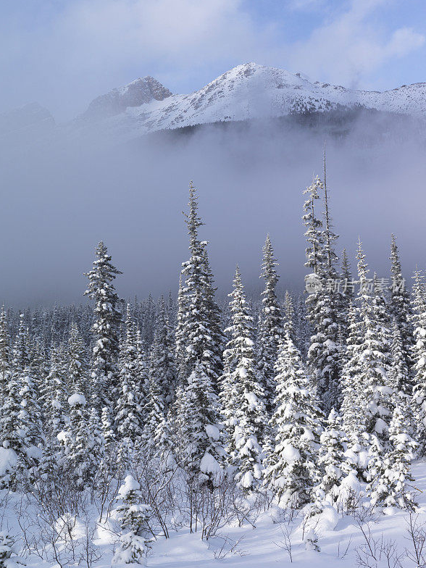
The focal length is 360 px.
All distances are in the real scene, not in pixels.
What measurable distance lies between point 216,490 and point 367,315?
48.3ft

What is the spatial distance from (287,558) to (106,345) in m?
26.9

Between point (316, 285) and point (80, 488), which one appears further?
point (316, 285)

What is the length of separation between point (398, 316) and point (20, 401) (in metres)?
34.3

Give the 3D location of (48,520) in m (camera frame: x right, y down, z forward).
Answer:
(-4.07, 5.85, 8.94)

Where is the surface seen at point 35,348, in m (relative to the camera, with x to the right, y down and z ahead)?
(-18.00, 6.55, 36.81)

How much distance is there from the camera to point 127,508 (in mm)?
6624

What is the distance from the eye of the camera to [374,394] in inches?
851

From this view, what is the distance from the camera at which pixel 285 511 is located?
34.8ft

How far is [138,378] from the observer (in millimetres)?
34629

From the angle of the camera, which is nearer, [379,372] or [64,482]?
[64,482]

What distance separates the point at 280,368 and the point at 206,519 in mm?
5841

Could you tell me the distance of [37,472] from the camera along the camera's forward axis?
1306 cm

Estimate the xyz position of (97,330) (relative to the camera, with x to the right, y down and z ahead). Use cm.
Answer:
(-1003, 408, 3142)

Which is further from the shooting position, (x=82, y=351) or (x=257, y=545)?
(x=82, y=351)

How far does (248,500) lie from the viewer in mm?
12638

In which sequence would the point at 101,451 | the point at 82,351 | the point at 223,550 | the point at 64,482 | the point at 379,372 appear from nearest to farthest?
the point at 223,550 < the point at 64,482 < the point at 101,451 < the point at 379,372 < the point at 82,351

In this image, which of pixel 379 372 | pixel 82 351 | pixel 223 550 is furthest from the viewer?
pixel 82 351

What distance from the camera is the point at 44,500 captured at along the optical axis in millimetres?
10260

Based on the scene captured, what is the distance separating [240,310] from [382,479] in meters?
15.0

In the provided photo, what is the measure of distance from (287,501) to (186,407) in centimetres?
643

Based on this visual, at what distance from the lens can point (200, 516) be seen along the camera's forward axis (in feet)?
29.6

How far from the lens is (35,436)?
15.0 metres
